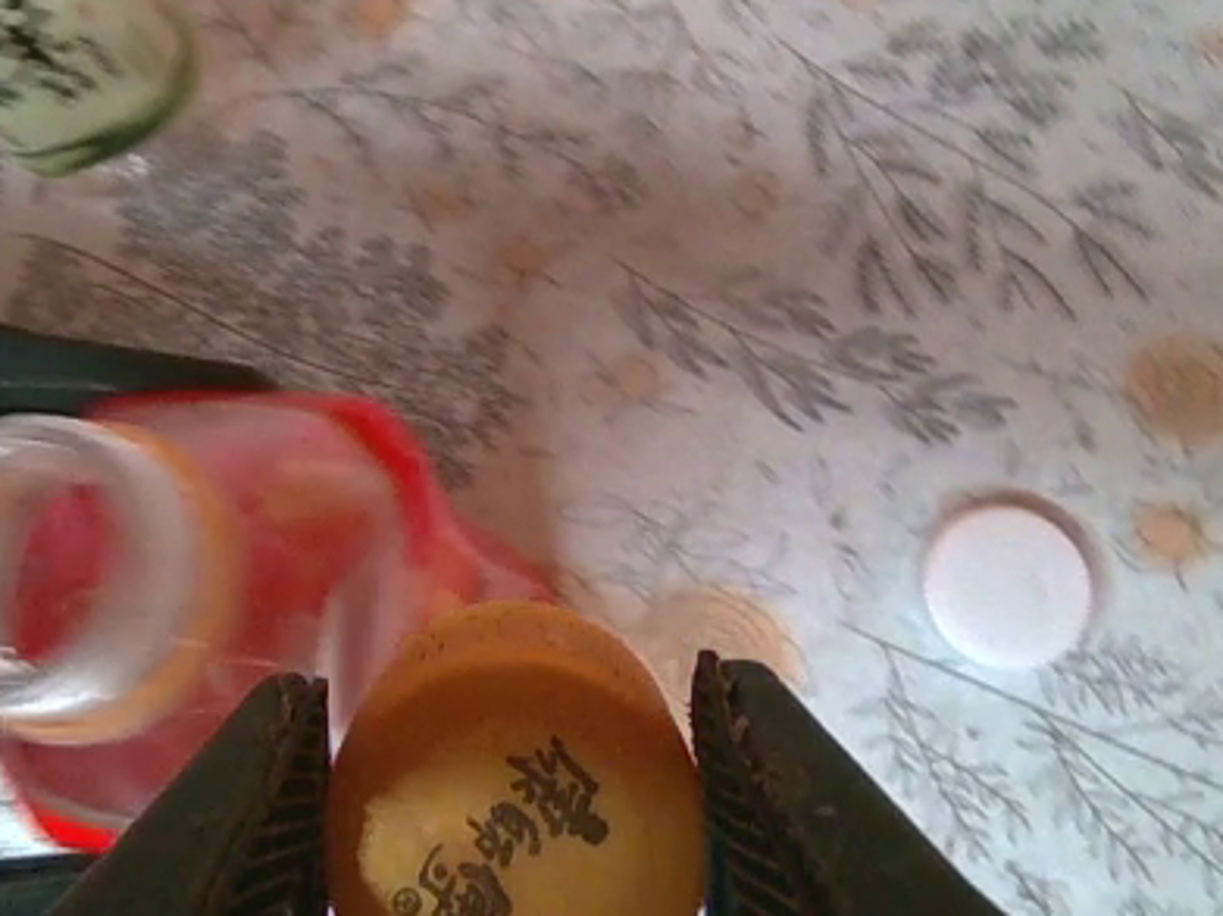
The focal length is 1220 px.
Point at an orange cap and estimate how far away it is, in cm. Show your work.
Location: (520, 826)
Edge pixels: (329, 825), (702, 825)
Span in pixels = 702 − 329 = 373 px
Real span ≈ 2.7 cm
Depth = focal length × real span ÷ span in pixels = 1220 × 2.7 ÷ 373 = 8.8 cm
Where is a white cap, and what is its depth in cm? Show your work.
Location: (1014, 579)
Edge pixels: (969, 662), (1048, 505)
Span in pixels = √((1048 − 969)² + (662 − 505)²) = 176 px
Real span ≈ 4.2 cm
Depth = focal length × real span ÷ span in pixels = 1220 × 4.2 ÷ 176 = 29.1 cm
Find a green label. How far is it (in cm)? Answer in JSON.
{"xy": [35, 48], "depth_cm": 28.1}
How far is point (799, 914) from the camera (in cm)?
6.4
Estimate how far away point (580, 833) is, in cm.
8.5
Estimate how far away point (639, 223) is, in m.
0.340
